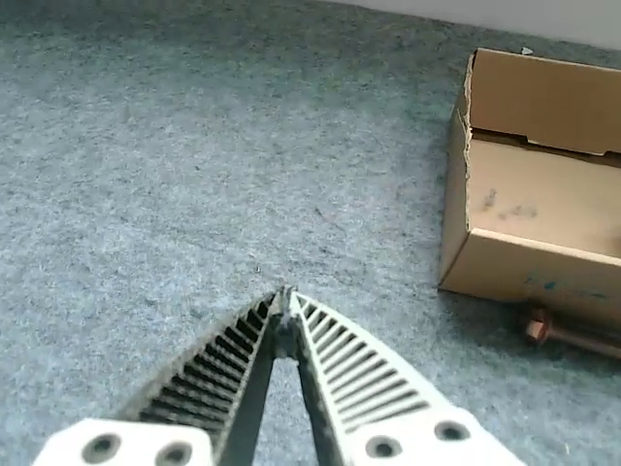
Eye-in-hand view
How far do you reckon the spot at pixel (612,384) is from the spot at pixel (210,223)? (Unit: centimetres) 22.2 centimetres
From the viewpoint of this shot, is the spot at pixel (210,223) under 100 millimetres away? Nope
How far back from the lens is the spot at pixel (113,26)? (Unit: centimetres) 39.0 centimetres
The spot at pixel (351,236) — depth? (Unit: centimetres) 25.5 centimetres
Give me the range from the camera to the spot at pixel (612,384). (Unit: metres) 0.205 metres
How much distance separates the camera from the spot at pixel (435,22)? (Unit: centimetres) 40.4 centimetres
